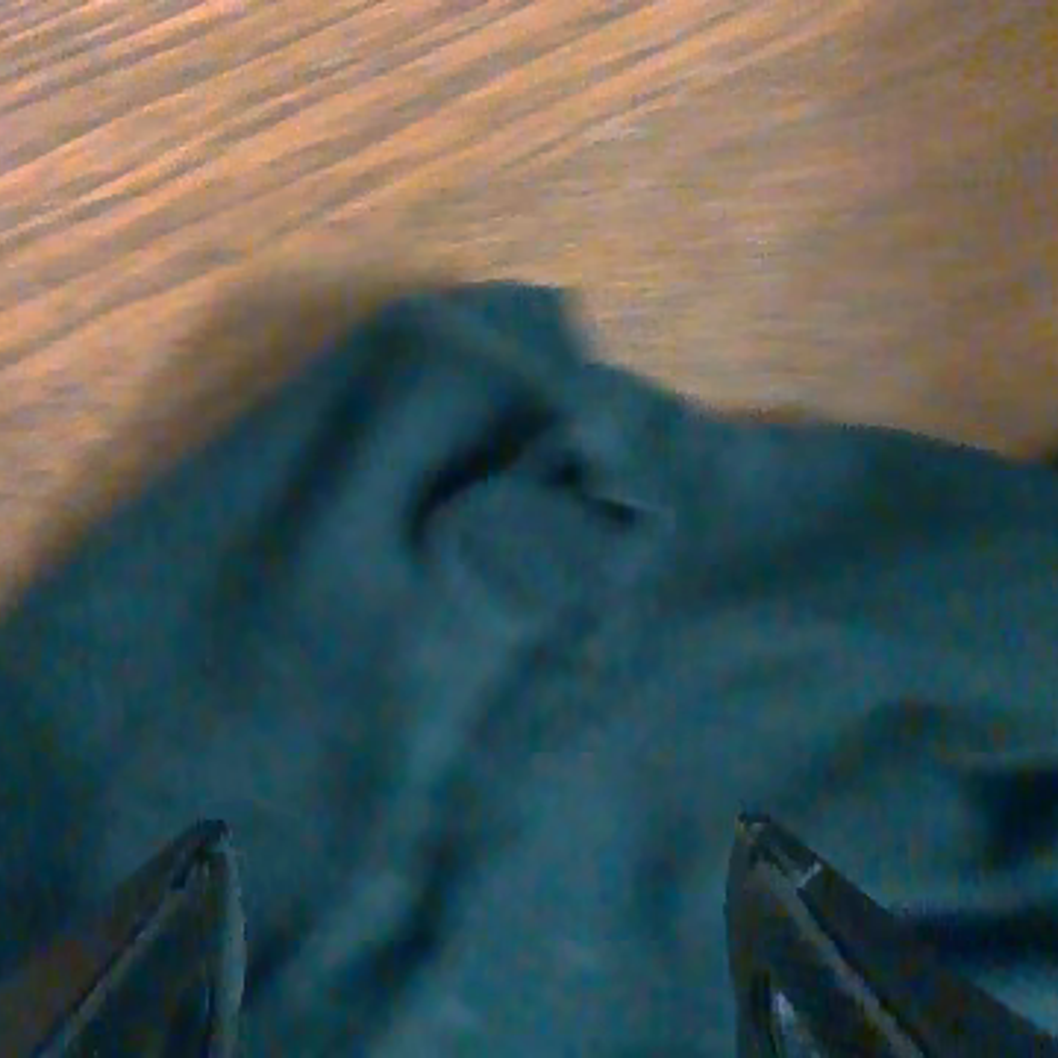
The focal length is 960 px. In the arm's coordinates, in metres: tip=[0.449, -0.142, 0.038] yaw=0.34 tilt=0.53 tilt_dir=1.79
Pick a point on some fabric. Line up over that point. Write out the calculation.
Fabric: at (509, 618)
Going straight down, the gripper lands at: (462, 783)
Error right in the image ≈ 0.006 m
Error up in the image ≈ 0.024 m
Image right, in the arm's axes = (cos(yaw), sin(yaw)) = (cos(0.34), sin(0.34)) = (0.943, 0.333)
Image up, in the arm's axes = (-sin(yaw), cos(yaw)) = (-0.333, 0.943)
Move = error right · image right + error up · image up = 0.006 · (0.943, 0.333) + 0.024 · (-0.333, 0.943) = (-0.002, 0.025) m
Goal = tip + move = (0.449, -0.142) + (-0.002, 0.025) = (0.447, -0.117) m
Length of the move = √((-0.002)² + 0.025²) = 0.025 m
Lined up before moving (within 0.02 m)? 0.025 ≥ 0.02, so no
